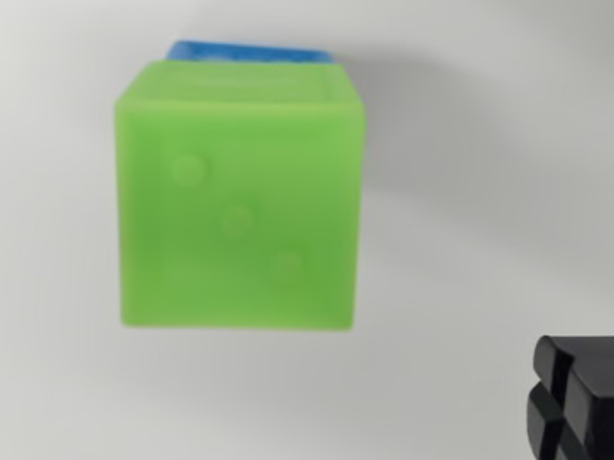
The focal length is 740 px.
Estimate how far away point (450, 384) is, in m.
0.296
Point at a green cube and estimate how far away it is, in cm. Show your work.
Location: (239, 154)
Edge pixels: (119, 192), (359, 196)
Size in the image = √((359 - 119)² + (196 - 192)²) = 240 px
Physical size ≈ 5.4 cm
Depth = focal length × physical size / size in the image = 740 × 5.4 / 240 = 16.7 cm
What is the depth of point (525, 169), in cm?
27.1
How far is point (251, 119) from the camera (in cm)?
16.1
